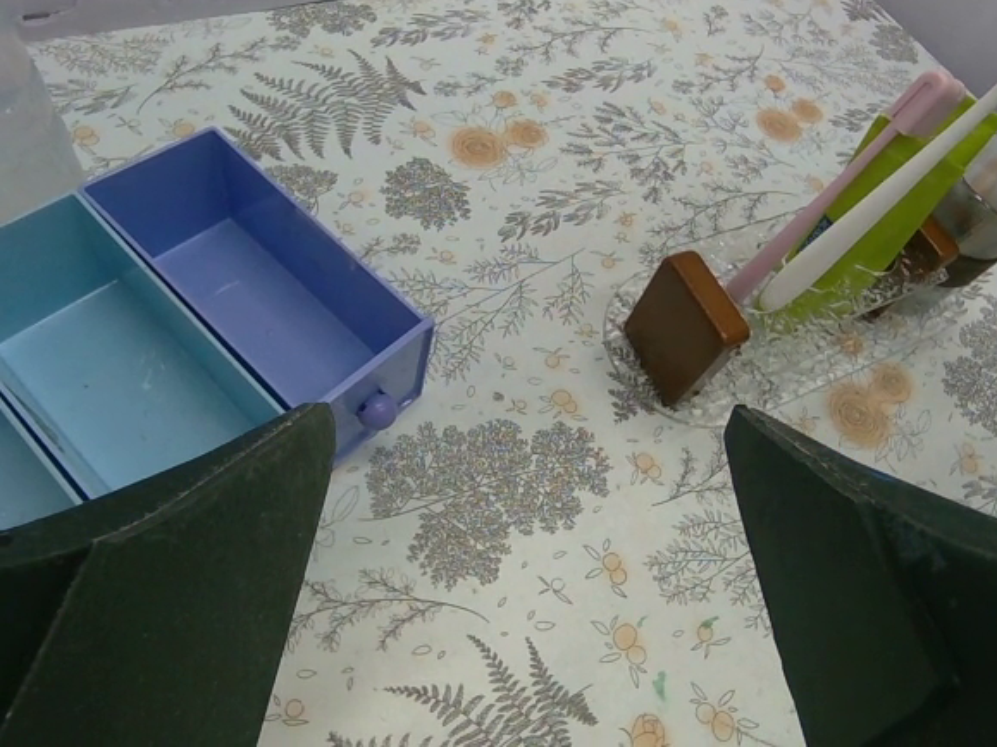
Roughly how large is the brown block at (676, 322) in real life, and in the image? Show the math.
Actual size ≈ 6.0 cm
Edges: (649, 285), (714, 374)
Apparent size = √((714 − 649)² + (374 − 285)²) = 110 px
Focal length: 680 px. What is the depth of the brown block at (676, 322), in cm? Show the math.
Distance from the camera = focal length × actual size ÷ apparent size = 680 × 6.0 ÷ 110 = 37.1 cm
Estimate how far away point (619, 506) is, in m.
0.368
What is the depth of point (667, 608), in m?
0.346
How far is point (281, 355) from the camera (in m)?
0.369
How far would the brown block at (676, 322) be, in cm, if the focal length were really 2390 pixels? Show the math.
Distance from the camera = focal length × actual size ÷ apparent size = 2390 × 6.0 ÷ 110 = 130.4 cm
